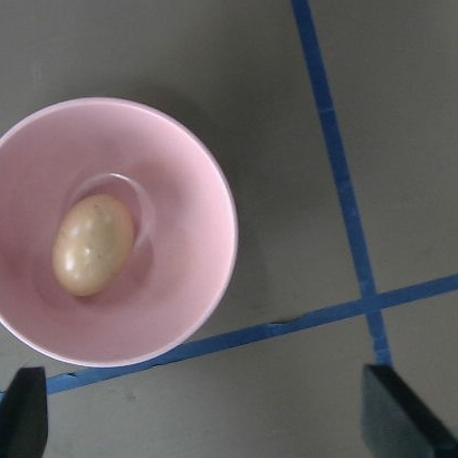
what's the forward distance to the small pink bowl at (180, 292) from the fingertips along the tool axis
0.123 m forward.
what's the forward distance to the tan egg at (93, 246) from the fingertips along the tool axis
0.119 m forward.
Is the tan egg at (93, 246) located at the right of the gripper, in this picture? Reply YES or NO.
NO
